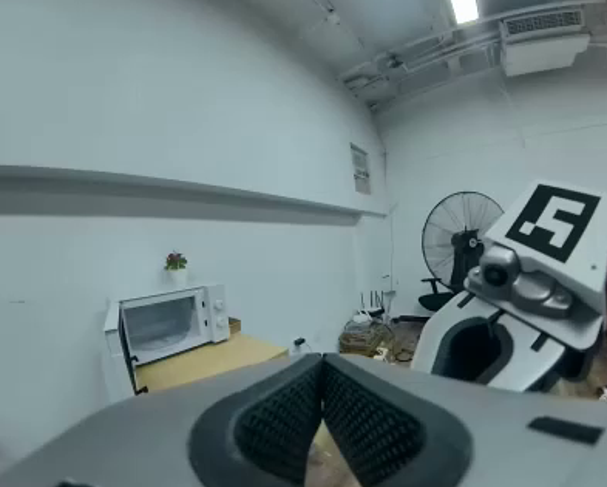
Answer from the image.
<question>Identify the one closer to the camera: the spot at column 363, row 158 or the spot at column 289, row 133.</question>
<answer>the spot at column 289, row 133</answer>
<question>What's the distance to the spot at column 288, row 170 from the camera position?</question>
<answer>1.63 m</answer>
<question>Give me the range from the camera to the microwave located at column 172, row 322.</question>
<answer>1.04 m</answer>
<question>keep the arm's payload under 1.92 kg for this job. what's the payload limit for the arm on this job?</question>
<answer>the payload has to stay under 1.92 kg.</answer>
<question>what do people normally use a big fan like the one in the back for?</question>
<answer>it's used to move air around and keep a room cool.</answer>
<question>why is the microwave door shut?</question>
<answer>it isn't shut, the microwave door is hanging open.</answer>
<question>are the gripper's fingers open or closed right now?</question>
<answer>closed at the tips</answer>
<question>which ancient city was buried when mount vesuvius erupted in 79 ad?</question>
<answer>pompeii was buried by that eruption, along with nearby herculaneum.</answer>
